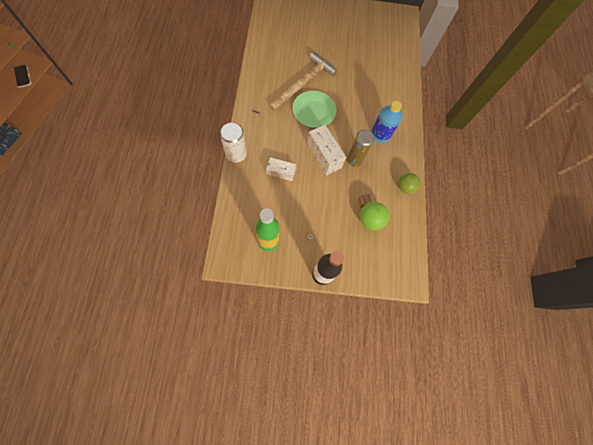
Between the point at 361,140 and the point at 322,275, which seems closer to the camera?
the point at 322,275

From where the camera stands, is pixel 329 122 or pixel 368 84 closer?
pixel 329 122

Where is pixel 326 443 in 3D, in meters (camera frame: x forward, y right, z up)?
(1.580, 0.147, -1.079)

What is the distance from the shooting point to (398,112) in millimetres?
965

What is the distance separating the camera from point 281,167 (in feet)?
3.228

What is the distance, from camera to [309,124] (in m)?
1.063

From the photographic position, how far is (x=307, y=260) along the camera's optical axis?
93.4cm

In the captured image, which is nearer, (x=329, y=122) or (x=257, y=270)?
(x=257, y=270)

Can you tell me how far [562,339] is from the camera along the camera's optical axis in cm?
181.4

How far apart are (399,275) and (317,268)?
28.1cm

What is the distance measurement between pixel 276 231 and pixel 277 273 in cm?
16.9

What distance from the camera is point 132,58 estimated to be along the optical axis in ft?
7.281

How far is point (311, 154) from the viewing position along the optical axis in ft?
3.425

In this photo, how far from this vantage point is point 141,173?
195.9 centimetres

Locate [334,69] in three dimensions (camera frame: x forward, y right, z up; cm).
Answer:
(112.4, 13.4, 53.0)

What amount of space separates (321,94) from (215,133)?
3.790ft

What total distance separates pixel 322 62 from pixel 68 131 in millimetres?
1753
